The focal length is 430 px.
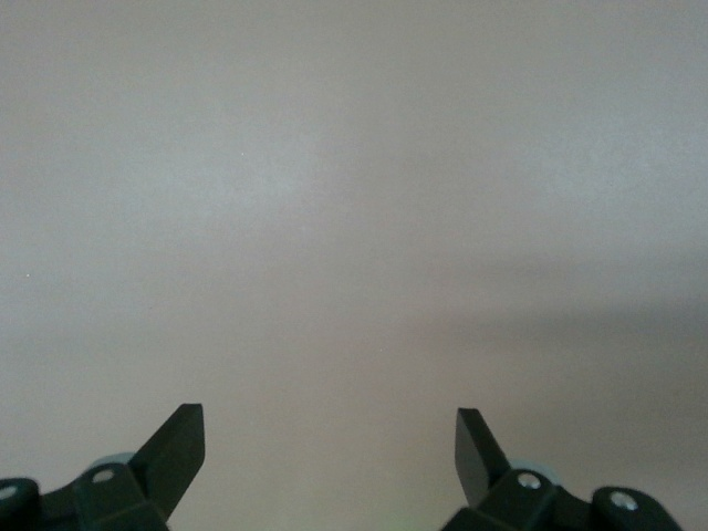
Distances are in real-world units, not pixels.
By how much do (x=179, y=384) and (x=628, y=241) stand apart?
2.285 ft

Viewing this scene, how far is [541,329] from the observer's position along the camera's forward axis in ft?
2.036

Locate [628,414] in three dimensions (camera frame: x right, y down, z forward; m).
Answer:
(0.401, 0.213, 0.628)

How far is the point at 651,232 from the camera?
0.596 meters

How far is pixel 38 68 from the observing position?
2.020 feet

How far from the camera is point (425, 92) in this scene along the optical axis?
0.590m

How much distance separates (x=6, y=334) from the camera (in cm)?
66.9

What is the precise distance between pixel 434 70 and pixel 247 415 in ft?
1.891

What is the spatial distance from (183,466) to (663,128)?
696 millimetres

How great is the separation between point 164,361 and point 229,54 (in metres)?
0.464

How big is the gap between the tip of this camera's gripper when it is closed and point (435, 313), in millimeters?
479

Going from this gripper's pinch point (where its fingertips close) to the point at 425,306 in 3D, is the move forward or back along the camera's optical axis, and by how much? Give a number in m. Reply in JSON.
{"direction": "forward", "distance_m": 0.462}

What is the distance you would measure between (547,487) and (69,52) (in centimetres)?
77.7

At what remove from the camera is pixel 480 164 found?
59.8cm

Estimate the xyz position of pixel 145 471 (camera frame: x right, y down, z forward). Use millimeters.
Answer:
(-57, 54, 114)

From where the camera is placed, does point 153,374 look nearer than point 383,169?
No

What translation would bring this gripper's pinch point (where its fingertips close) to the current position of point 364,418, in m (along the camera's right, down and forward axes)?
(0.021, 0.164, 0.489)

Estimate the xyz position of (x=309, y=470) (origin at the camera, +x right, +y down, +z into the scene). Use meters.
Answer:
(-0.076, 0.314, 0.669)

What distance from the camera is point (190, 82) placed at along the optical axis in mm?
606

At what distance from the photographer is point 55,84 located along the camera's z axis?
61.7 cm

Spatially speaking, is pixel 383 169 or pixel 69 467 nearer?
pixel 383 169

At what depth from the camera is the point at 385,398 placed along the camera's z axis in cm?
64.7

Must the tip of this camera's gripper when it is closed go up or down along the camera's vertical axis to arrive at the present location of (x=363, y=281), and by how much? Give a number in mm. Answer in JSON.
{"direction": "up", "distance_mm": 46}

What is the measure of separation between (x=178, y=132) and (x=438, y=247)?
410 mm

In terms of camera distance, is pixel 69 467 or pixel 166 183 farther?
pixel 69 467
